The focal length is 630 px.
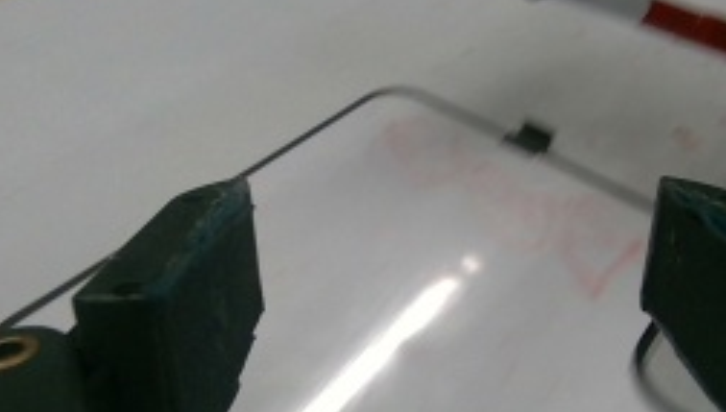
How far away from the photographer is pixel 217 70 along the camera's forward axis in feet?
1.06

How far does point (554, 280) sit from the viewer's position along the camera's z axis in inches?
8.50

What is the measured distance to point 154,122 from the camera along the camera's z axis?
0.949 ft

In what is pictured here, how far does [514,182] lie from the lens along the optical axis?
25.7cm

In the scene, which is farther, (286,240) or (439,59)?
(439,59)

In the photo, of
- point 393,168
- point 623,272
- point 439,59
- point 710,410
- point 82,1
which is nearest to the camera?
point 710,410

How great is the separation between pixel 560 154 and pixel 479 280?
9.4cm

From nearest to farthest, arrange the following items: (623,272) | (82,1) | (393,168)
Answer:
(623,272), (393,168), (82,1)

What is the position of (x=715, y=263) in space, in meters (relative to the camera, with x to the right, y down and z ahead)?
(0.051, 0.008, 0.086)

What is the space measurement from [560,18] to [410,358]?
0.893 ft

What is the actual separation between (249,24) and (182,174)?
5.24 inches

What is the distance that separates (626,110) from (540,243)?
119 millimetres

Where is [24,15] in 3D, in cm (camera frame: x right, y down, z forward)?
(-17.8, -10.0, 35.9)

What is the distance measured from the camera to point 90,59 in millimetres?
328

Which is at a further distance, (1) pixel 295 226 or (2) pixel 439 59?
(2) pixel 439 59

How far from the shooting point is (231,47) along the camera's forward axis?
342 mm

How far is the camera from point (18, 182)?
0.26m

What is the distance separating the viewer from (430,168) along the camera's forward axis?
262mm

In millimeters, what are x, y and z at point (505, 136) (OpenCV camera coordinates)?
(66, -31, 285)

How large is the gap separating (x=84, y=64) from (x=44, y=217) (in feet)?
0.36

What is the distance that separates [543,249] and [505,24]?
0.19m

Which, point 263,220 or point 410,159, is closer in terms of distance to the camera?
point 263,220

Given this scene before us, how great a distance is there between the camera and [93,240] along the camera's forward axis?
0.23 meters
